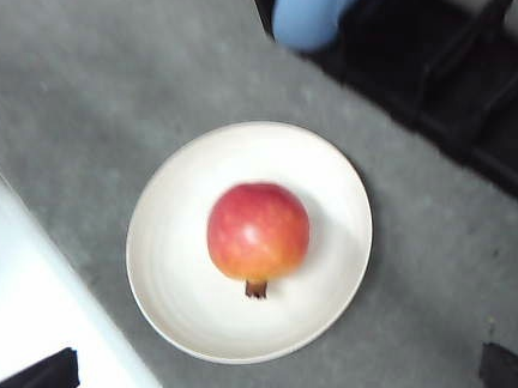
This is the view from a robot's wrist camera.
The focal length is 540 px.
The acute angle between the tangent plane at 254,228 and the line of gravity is 73°.
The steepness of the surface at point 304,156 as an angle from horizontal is 31°.
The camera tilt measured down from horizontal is 61°.
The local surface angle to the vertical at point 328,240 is 79°.
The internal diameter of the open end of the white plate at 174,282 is 193 millimeters.
